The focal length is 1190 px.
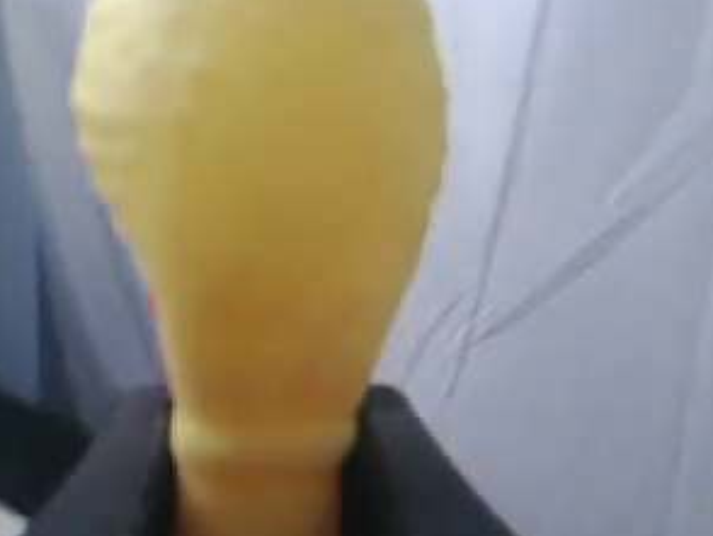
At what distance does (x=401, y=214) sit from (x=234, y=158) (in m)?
0.016

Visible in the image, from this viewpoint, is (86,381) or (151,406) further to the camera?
(86,381)

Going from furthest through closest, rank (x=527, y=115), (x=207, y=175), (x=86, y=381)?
(x=86, y=381) → (x=527, y=115) → (x=207, y=175)

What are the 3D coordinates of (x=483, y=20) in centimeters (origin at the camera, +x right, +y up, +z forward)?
(8.0, 15.6, 74.8)

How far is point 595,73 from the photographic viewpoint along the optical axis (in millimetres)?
719

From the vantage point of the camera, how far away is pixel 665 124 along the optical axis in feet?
2.312

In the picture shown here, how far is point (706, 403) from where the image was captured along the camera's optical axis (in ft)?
2.472

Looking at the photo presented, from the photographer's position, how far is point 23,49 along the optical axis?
3.419ft

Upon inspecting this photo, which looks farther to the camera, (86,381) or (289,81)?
(86,381)

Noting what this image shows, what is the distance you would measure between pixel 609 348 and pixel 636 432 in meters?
0.057

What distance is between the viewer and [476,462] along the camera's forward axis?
875 mm

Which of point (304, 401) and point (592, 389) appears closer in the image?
point (304, 401)

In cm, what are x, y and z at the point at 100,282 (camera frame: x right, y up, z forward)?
(-24.2, -1.4, 112.1)

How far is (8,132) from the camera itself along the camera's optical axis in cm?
109.6

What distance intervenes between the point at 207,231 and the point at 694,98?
635 millimetres

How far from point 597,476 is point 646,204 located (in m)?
0.195

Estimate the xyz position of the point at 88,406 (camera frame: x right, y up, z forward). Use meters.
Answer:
(-0.274, -0.141, 1.222)

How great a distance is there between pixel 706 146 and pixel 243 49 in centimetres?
63.9

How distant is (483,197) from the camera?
793 millimetres

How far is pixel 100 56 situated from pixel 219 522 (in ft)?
0.134

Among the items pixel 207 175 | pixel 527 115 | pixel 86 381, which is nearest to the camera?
pixel 207 175

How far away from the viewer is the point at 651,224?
0.732m

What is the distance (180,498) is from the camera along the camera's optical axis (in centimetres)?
10.4
